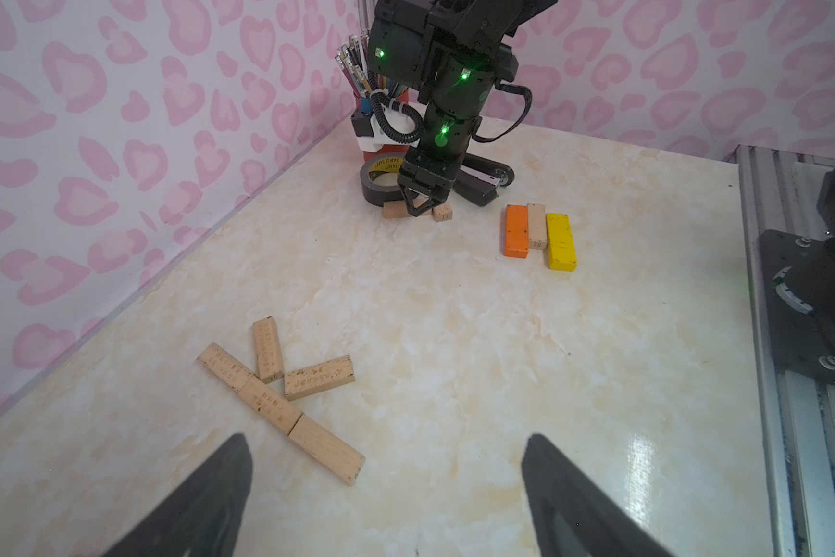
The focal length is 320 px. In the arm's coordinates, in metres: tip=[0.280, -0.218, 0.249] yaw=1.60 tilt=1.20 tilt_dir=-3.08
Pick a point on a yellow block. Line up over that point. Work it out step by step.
Yellow block: at (562, 243)
Spot straight below the gripper: (414, 531)
Offset right in the image ≈ 0.217 m
Offset up in the image ≈ 0.283 m
Image right, in the arm's axes = (cos(yaw), sin(yaw)) = (cos(1.60), sin(1.60)) = (-0.029, 1.000)
Image up, in the arm's axes = (-sin(yaw), cos(yaw)) = (-1.000, -0.029)
Move = offset right · image right + offset up · image up = 0.217 · (-0.029, 1.000) + 0.283 · (-1.000, -0.029) = (-0.289, 0.209) m
Goal = tip + move = (0.280, -0.218) + (-0.289, 0.209) = (-0.009, -0.009) m
Distance to move = √((-0.289)² + 0.209²) = 0.357 m
Lined up already (within 0.02 m)? 0.357 ≥ 0.02, so no
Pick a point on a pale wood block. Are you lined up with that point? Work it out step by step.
Pale wood block: at (537, 224)
Spot straight below the gripper: (414, 531)
Offset right in the image ≈ 0.194 m
Offset up in the image ≈ 0.317 m
Image right, in the arm's axes = (cos(yaw), sin(yaw)) = (cos(1.60), sin(1.60)) = (-0.029, 1.000)
Image up, in the arm's axes = (-sin(yaw), cos(yaw)) = (-1.000, -0.029)
Move = offset right · image right + offset up · image up = 0.194 · (-0.029, 1.000) + 0.317 · (-1.000, -0.029) = (-0.323, 0.185) m
Goal = tip + move = (0.280, -0.218) + (-0.323, 0.185) = (-0.043, -0.033) m
Distance to move = √((-0.323)² + 0.185²) = 0.372 m
Lined up (within 0.02 m)? 0.372 ≥ 0.02, so no
